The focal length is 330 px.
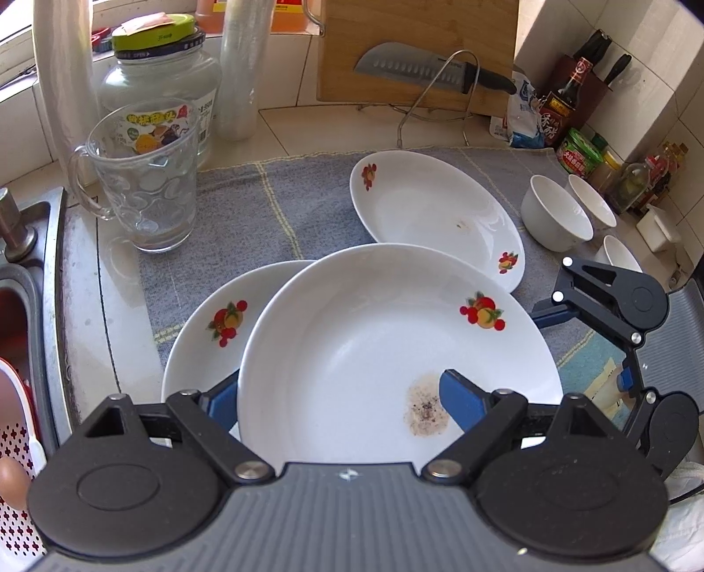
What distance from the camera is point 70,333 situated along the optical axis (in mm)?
172

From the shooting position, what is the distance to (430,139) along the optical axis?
42.2 cm

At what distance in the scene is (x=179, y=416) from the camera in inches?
3.05

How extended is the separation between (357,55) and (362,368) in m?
0.32

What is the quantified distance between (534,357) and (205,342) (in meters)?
0.20

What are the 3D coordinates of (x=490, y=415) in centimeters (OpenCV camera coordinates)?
(4.1, 3.5, 8.4)

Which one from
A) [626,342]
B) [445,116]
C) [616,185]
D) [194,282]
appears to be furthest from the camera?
[616,185]

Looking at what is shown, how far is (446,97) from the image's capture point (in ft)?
1.22

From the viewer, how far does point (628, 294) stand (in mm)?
155

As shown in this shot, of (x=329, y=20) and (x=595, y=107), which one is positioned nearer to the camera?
(x=329, y=20)

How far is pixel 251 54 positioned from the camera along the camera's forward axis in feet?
0.80

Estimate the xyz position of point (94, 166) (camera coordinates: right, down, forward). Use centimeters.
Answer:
(-15.1, -7.7, 14.0)

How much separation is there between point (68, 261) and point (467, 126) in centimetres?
60.1

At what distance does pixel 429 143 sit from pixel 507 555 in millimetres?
468

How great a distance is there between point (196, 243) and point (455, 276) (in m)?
0.19

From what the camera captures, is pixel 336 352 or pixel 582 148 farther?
pixel 582 148

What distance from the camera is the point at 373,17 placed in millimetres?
260

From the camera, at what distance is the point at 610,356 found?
298mm

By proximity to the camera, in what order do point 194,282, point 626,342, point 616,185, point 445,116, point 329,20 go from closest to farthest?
point 626,342
point 194,282
point 329,20
point 445,116
point 616,185

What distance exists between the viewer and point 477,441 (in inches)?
2.69

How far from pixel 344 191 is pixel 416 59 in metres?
0.20

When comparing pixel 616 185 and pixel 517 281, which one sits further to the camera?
pixel 616 185

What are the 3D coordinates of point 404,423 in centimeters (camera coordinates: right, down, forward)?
(2.9, 6.6, 16.0)
